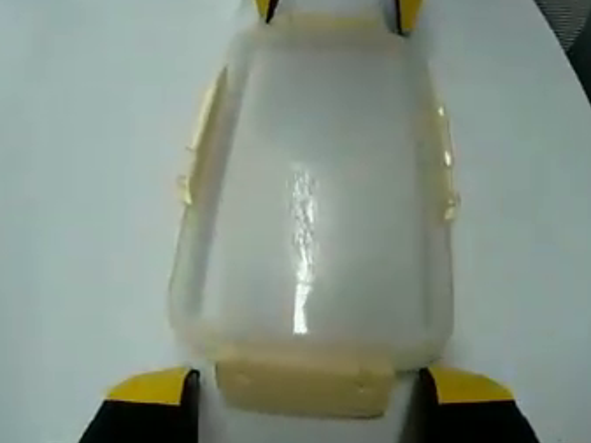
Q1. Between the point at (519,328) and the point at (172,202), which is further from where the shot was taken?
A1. The point at (172,202)

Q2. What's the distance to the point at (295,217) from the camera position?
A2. 153 mm

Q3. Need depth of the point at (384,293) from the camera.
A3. 138 mm

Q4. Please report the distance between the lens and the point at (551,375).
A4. 118 mm

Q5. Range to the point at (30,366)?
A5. 132 mm

